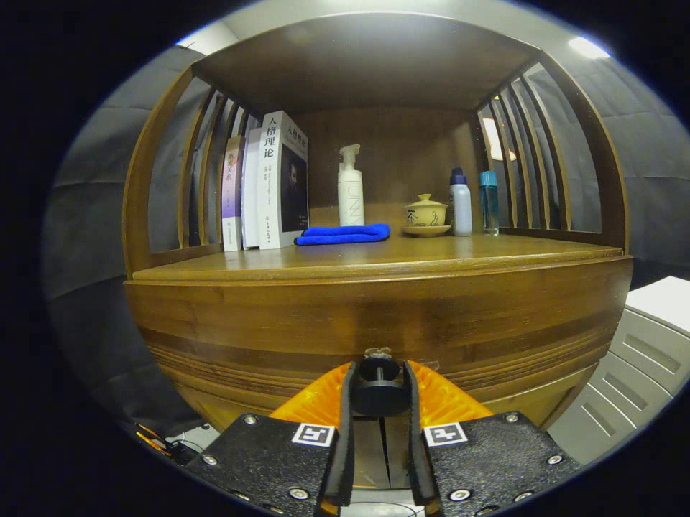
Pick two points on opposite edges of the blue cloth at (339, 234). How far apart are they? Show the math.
Real size ≈ 14.4 cm
Edges: (297, 237), (390, 231)
Size in the image = √((390 − 297)² + (237 − 231)²) = 93 px
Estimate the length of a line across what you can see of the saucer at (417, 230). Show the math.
Real size ≈ 7.5 cm
Edges: (403, 231), (447, 230)
Size in the image = √((447 − 403)² + (231 − 230)²) = 44 px
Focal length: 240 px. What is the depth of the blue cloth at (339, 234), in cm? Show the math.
Distance from the camera = focal length × real size / size in the image = 240 × 14.4 / 93 = 37.2 cm
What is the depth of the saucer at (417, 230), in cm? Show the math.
Distance from the camera = focal length × real size / size in the image = 240 × 7.5 / 44 = 40.9 cm
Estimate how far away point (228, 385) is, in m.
0.14
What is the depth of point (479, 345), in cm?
14.8
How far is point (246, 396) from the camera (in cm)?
14.5
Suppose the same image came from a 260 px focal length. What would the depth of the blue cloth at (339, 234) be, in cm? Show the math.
Distance from the camera = focal length × real size / size in the image = 260 × 14.4 / 93 = 40.3 cm
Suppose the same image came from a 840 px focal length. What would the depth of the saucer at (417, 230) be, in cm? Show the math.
Distance from the camera = focal length × real size / size in the image = 840 × 7.5 / 44 = 143.2 cm
